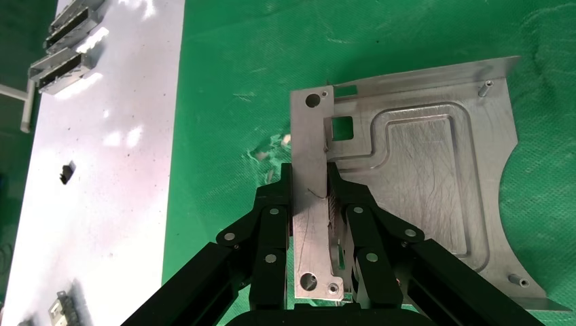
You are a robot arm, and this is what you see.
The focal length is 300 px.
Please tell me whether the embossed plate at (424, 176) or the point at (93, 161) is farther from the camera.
The point at (93, 161) is further away.
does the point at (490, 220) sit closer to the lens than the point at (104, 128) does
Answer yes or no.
yes
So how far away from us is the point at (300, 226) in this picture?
15.5 centimeters or so.
